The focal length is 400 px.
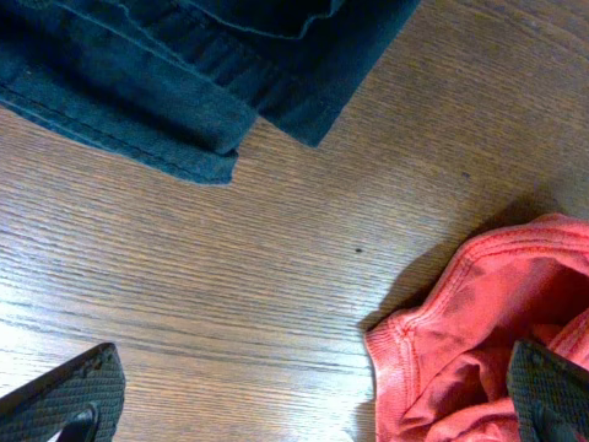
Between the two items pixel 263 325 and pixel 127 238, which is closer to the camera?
pixel 127 238

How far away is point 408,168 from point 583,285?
9.3cm

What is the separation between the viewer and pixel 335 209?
158mm

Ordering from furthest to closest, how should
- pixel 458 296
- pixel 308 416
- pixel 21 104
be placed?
pixel 308 416 > pixel 458 296 > pixel 21 104

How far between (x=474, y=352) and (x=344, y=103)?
14.2cm

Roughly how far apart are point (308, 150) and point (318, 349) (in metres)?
0.09

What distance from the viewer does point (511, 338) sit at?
7.06 inches

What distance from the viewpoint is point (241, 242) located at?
15.9cm

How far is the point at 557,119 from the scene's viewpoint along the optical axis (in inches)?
5.99

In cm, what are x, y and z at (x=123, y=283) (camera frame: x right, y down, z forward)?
(-6.7, 2.4, 16.1)

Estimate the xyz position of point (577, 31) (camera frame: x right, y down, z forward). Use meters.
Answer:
(0.105, -0.070, 0.139)

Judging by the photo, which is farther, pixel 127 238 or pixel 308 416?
pixel 308 416

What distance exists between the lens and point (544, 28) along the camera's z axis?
5.43 inches

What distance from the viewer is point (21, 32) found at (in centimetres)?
9.8

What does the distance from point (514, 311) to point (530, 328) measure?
12mm

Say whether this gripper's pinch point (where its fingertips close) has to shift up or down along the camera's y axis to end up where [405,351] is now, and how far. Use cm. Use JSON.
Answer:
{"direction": "down", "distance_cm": 2.6}

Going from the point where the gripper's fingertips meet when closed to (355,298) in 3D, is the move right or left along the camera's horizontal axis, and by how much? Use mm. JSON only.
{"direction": "right", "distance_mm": 22}

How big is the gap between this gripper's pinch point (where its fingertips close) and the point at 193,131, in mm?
68

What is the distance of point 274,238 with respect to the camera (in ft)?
0.53

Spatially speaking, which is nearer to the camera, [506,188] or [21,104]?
[21,104]

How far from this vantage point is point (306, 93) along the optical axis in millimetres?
96

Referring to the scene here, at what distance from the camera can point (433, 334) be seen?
0.587 ft

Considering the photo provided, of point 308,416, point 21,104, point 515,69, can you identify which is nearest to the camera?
point 21,104

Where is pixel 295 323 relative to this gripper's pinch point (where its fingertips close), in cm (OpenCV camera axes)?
(-0.5, 1.1, 8.2)

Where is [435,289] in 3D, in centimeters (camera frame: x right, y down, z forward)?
(6.1, 3.0, 16.9)

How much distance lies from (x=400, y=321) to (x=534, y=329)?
0.205 ft

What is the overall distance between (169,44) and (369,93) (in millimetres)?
73
